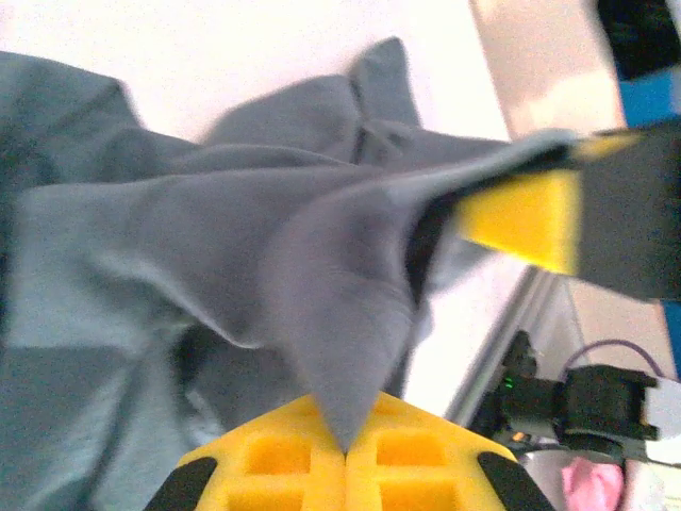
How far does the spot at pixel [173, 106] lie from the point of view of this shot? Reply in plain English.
The spot at pixel [173, 106] sits 23.8 centimetres from the camera.

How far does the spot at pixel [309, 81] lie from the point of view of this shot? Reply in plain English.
The spot at pixel [309, 81] sits 29.6 centimetres from the camera.

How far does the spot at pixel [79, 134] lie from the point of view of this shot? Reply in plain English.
The spot at pixel [79, 134] sits 19.3 centimetres from the camera.

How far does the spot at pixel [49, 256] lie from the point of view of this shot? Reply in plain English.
The spot at pixel [49, 256] sits 16.6 centimetres from the camera.

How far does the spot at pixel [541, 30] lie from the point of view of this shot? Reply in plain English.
The spot at pixel [541, 30] sits 55.0 centimetres from the camera.

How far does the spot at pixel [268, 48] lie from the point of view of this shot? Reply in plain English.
The spot at pixel [268, 48] sits 29.0 centimetres from the camera.

